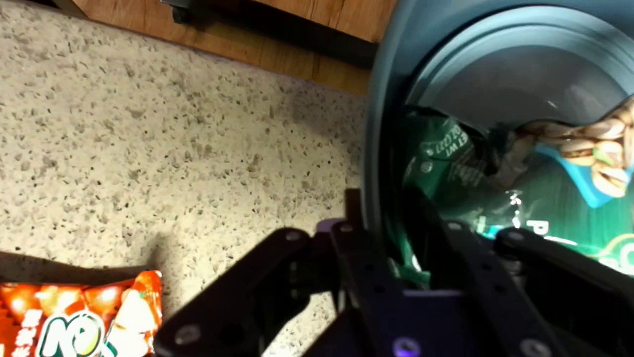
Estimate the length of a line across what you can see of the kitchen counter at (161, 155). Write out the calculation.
Physical size ≈ 14.2 cm
Opposite edges: (131, 265), (191, 50)
Apparent size = √((191 - 131)² + (265 - 50)²) = 223 px
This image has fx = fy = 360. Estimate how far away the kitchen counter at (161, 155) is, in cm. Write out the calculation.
Distance = focal length · physical size / apparent size = 360 · 14.2 / 223 = 22.9 cm
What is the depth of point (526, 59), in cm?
19.3
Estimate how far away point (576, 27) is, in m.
0.19
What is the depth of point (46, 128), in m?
0.22
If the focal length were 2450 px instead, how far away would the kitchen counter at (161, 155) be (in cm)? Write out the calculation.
Distance = focal length · physical size / apparent size = 2450 · 14.2 / 223 = 156.0 cm
